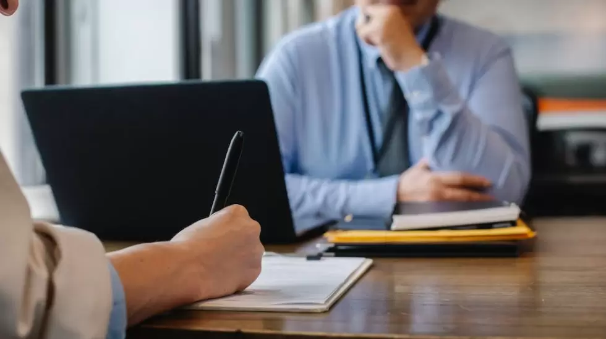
> What's larger, the black laptop at (x=160, y=157) or the yellow folder at (x=431, y=236)? Answer in a sentence.
Between the black laptop at (x=160, y=157) and the yellow folder at (x=431, y=236), the one that would be longer end to end is the black laptop.
> Estimate the actual length of the black notebook at (x=453, y=215). Answer in a sentence.
The physical length of the black notebook at (x=453, y=215) comes to roughly 0.17 m.
> From the black notebook at (x=453, y=215), how far is the black pen at (x=228, y=172)? Answer in a sentence.
Going straight from the black notebook at (x=453, y=215) to the black pen at (x=228, y=172) covers 0.33 m.
> how far is it the black laptop at (x=160, y=157) to the yellow folder at (x=431, y=236)
Answer in a sentence.
distance from the black laptop at (x=160, y=157) to the yellow folder at (x=431, y=236) is roughly 0.37 m
